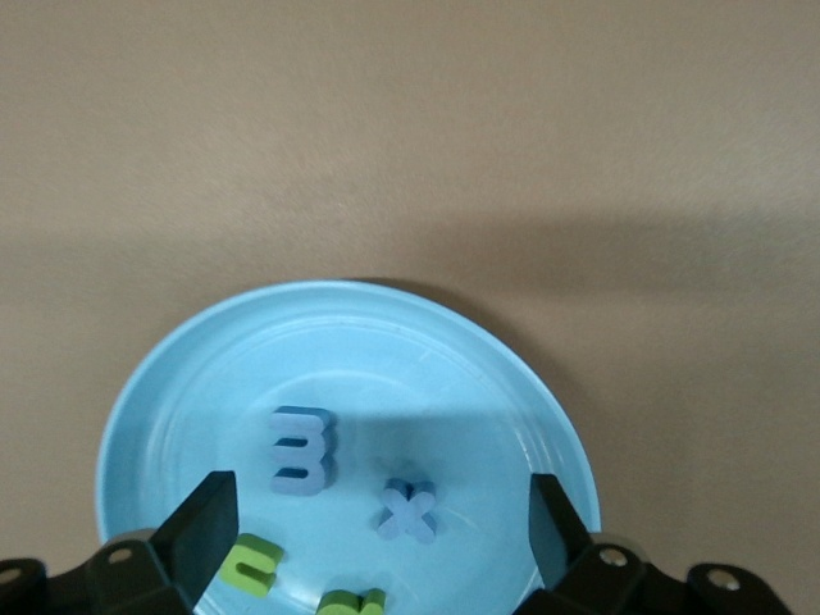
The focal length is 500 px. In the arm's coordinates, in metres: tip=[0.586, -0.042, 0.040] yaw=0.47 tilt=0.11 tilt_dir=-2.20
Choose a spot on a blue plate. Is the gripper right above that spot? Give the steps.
Blue plate: pixel (167, 385)
Spot straight below the gripper: (399, 447)
Offset right in the picture ≈ -0.092 m
Offset up in the picture ≈ 0.030 m
Picture right, in the arm's axes = (cos(yaw), sin(yaw)) = (cos(0.47), sin(0.47)) = (0.892, 0.453)
Picture up, in the arm's axes = (-sin(yaw), cos(yaw)) = (-0.453, 0.892)
Move = offset right × picture right + offset up × picture up = -0.092 × (0.892, 0.453) + 0.030 × (-0.453, 0.892) = (-0.096, -0.015) m
New position = tip + move = (0.586, -0.042) + (-0.096, -0.015) = (0.490, -0.057) m
Length of the move = √((-0.096)² + (-0.015)²) = 0.097 m
Lined up (within 0.02 m)? 0.097 ≥ 0.02, so no
